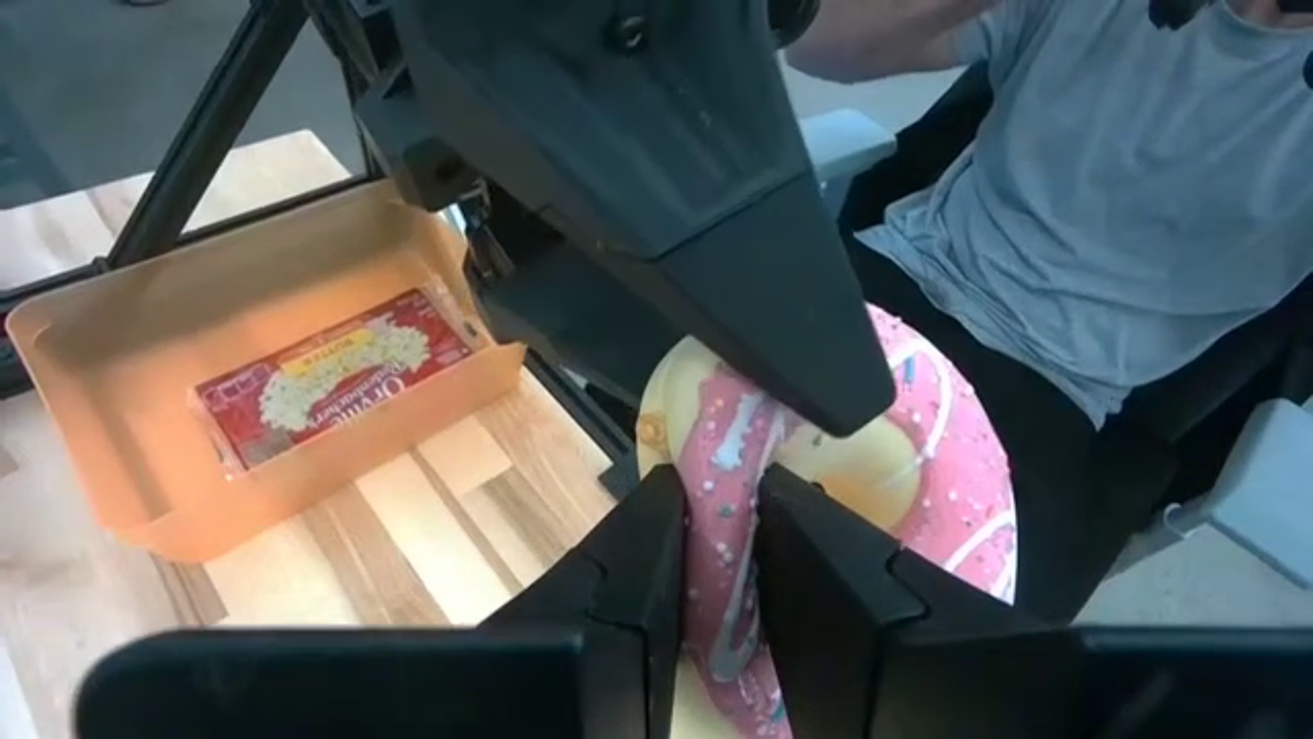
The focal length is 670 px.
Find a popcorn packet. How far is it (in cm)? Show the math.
Location: (329, 370)
Opposite edges: (219, 430), (444, 317)
Size in the image = sqrt((444 - 219)^2 + (430 - 317)^2) = 252 px
Physical size ≈ 16.2 cm
Distance = focal length * physical size / size in the image = 670 * 16.2 / 252 = 43.1 cm
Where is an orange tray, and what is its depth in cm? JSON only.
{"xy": [124, 444], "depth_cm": 41.1}
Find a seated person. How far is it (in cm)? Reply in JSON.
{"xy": [1149, 185], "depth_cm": 69.1}
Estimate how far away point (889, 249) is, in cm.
85.4
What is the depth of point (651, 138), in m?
0.090
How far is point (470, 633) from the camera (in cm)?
3.5
